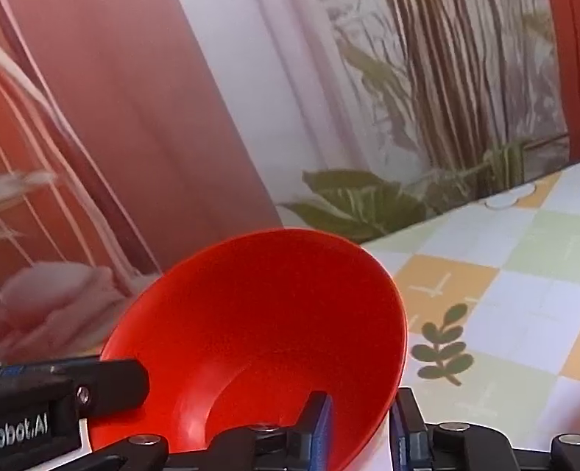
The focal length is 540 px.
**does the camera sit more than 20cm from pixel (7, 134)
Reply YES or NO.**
YES

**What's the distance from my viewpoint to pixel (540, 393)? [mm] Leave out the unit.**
217

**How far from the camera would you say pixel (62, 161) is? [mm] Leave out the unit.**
400

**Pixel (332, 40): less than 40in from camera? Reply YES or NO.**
YES

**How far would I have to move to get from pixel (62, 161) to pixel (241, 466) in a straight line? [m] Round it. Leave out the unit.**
0.37

